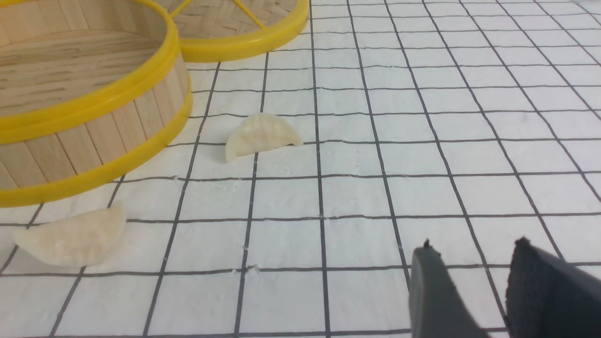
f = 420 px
Q1. What distance is the steamer at (x=93, y=118) from the camera at in m? Tell me briefly.
A1. Close to 0.277 metres.

Q2. Distance of the cream dumpling at (x=73, y=237) from the lens in m? Tell me briefly.
A2. That's 0.249 metres.

Q3. Do you know how wide the cream dumpling at (x=73, y=237) is in m? Tell me briefly.
A3. Roughly 0.030 metres.

